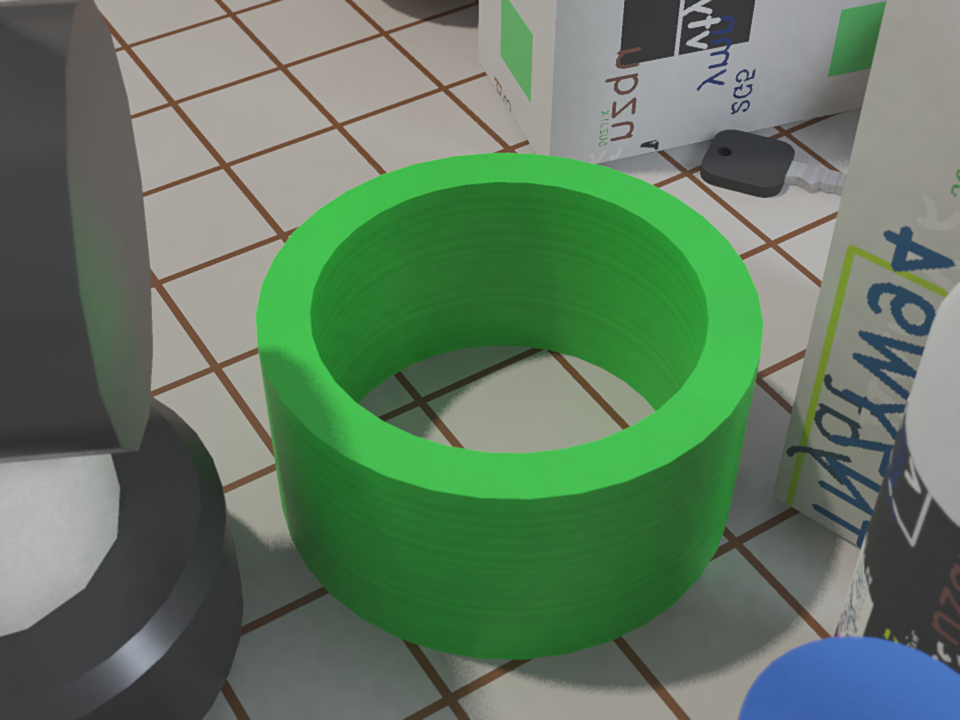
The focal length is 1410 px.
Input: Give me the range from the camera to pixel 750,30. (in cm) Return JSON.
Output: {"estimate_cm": 36.6}
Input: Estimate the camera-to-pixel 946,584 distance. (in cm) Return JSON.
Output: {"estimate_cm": 18.8}
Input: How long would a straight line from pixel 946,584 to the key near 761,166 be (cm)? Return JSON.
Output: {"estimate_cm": 20.4}
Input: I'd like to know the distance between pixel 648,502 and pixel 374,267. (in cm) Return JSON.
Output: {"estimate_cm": 8.5}
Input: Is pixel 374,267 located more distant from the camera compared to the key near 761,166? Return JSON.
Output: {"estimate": false}
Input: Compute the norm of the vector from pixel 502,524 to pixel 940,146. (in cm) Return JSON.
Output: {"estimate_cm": 9.4}
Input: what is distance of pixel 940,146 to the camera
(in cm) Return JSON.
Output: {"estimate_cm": 22.3}
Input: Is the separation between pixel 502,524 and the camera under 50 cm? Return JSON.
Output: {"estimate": true}
